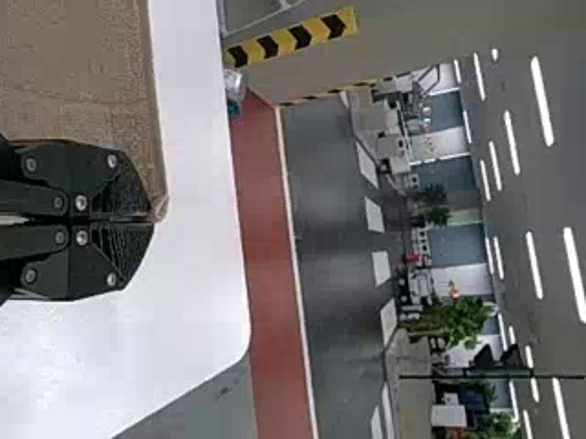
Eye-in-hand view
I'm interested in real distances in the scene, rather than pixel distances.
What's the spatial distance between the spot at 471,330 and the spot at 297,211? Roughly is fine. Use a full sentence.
Going straight from the spot at 471,330 to the spot at 297,211 covers 6.5 meters.
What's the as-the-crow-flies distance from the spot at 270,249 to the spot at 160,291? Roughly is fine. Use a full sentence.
Going straight from the spot at 270,249 to the spot at 160,291 covers 2.4 meters.
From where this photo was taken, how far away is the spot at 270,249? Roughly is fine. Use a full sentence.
The distance between the lens and the spot at 270,249 is 2.7 meters.
